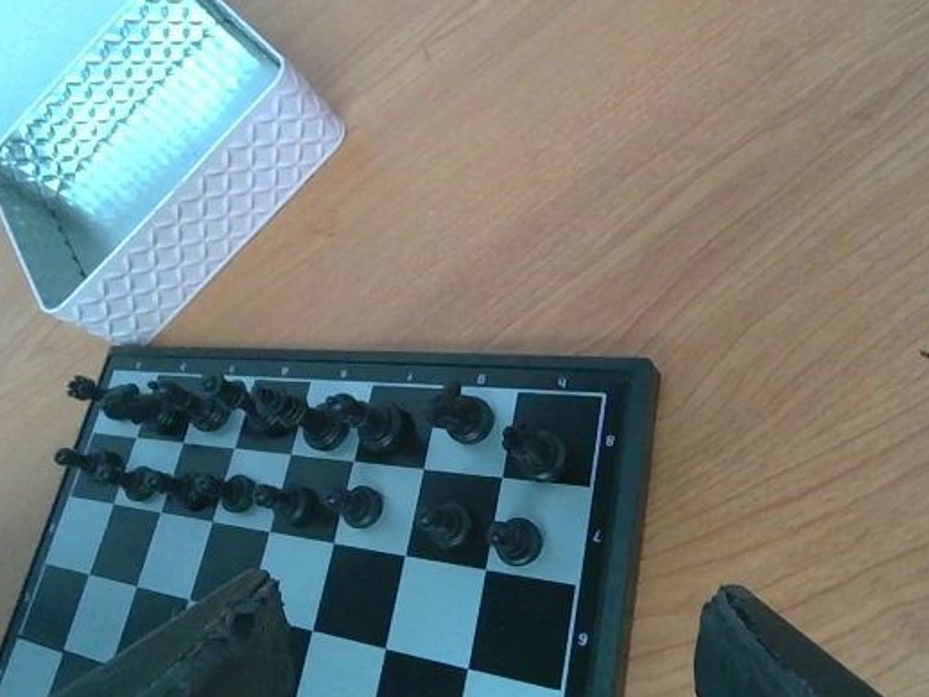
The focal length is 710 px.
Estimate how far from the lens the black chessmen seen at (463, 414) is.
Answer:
24.1 cm
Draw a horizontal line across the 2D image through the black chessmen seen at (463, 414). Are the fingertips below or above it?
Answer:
below
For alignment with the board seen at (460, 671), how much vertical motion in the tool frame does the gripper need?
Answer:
down: 11.7 cm
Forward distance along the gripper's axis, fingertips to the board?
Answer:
8.5 cm
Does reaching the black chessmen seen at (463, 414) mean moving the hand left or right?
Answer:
left
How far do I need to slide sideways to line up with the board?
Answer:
left: 1.2 cm
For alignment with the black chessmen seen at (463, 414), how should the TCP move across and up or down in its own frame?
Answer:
left: 1.2 cm and down: 5.2 cm
